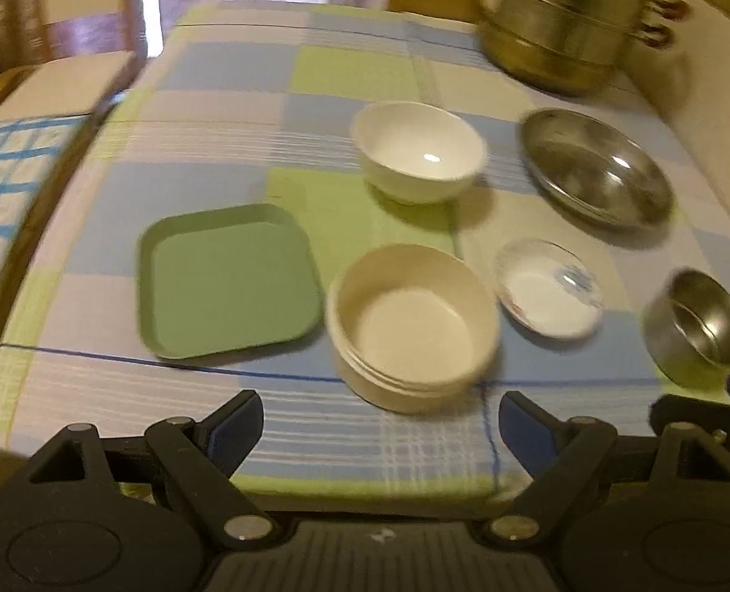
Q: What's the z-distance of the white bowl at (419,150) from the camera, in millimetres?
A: 442 mm
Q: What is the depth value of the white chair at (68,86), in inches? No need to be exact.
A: 42 in
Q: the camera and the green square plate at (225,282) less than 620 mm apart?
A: Yes
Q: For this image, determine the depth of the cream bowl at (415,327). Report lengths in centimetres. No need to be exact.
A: 35 cm
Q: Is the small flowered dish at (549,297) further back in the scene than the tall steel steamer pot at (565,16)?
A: No
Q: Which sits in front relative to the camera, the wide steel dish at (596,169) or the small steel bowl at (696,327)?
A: The small steel bowl
